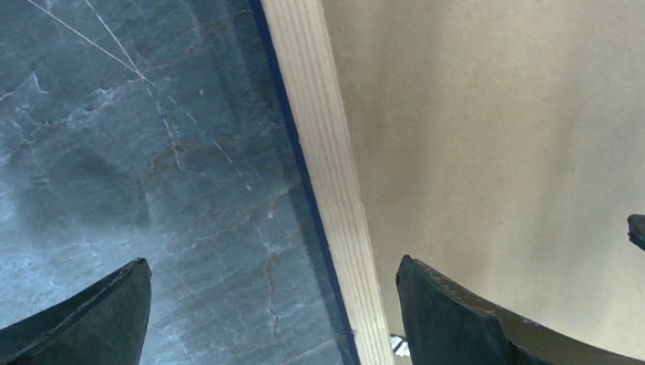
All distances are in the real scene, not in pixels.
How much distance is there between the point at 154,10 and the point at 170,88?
22mm

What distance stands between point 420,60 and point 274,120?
0.049 m

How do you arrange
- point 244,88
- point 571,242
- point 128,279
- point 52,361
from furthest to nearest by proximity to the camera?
point 571,242, point 244,88, point 128,279, point 52,361

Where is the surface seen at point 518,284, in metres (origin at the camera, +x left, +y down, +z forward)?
(-0.089, 0.047, 0.225)

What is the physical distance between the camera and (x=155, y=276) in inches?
6.65

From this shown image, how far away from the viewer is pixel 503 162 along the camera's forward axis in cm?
18.5

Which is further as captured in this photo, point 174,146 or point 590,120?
point 590,120

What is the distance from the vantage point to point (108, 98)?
0.136m

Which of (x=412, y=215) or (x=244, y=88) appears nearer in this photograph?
(x=244, y=88)

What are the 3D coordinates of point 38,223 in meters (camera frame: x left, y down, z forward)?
(0.091, 0.013, 0.145)

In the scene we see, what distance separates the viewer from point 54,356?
0.079 meters

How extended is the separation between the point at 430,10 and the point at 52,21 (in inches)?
4.14

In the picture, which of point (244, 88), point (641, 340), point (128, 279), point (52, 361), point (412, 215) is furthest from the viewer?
point (641, 340)

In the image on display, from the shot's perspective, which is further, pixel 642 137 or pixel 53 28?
pixel 642 137

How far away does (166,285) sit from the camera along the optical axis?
17.2 centimetres

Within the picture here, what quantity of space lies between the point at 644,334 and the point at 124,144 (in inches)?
11.77

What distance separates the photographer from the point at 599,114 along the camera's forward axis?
18.9cm

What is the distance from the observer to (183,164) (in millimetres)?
153

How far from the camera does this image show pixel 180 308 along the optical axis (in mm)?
179

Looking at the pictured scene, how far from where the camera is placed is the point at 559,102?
180mm

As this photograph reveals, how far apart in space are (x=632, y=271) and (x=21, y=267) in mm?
272

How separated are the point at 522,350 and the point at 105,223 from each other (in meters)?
0.128

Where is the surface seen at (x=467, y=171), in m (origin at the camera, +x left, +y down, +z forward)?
(-0.052, -0.004, 0.181)
